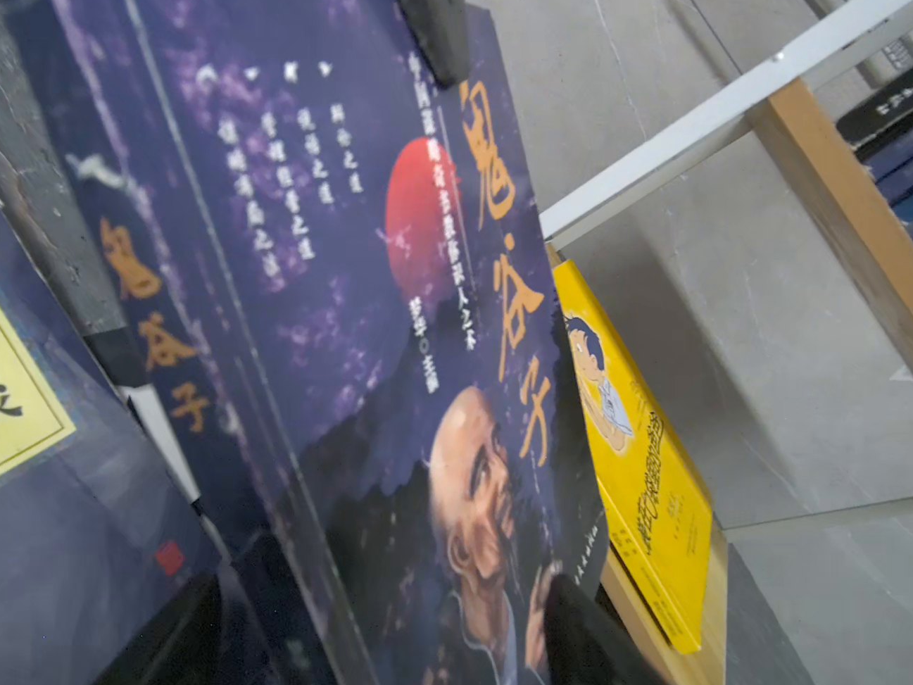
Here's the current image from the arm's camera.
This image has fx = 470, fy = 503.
**What move do the gripper fingers need, in their own frame, to reach the tilted cover near column 360, row 339 in cm?**
left 0.5; up 5.4; forward 0.0

